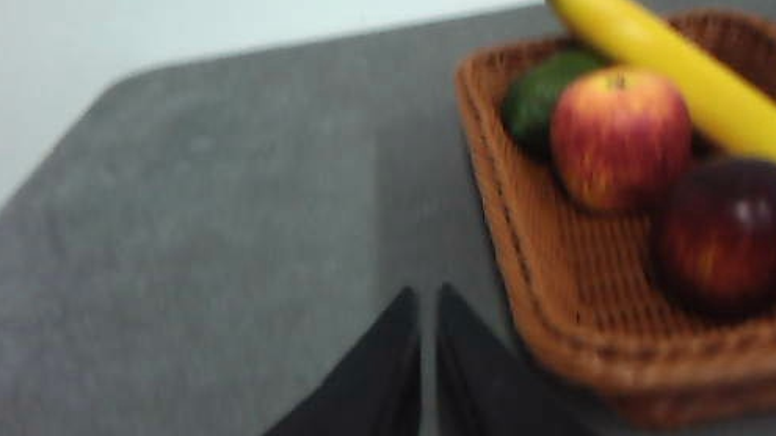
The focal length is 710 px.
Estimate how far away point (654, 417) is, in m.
0.25
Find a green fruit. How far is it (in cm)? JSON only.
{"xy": [527, 110], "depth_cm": 40.0}
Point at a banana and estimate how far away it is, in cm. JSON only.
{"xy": [732, 112], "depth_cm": 36.6}
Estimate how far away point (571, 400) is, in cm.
27.8
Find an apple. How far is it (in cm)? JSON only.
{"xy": [621, 127], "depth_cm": 33.2}
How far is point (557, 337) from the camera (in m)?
0.23
